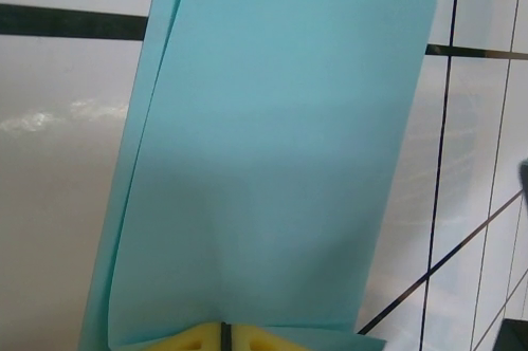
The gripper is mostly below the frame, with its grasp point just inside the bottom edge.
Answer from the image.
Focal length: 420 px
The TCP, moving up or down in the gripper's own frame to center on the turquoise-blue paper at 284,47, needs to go 6.0 cm up.
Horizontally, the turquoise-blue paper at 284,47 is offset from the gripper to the right.
